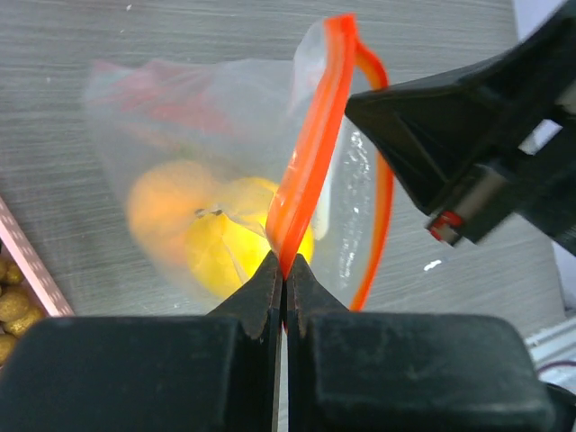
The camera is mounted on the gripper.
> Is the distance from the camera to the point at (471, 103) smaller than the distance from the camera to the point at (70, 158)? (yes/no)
yes
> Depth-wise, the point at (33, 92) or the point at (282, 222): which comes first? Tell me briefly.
I'd say the point at (282, 222).
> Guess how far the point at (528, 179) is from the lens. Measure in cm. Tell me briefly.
It's about 11.8 centimeters away.
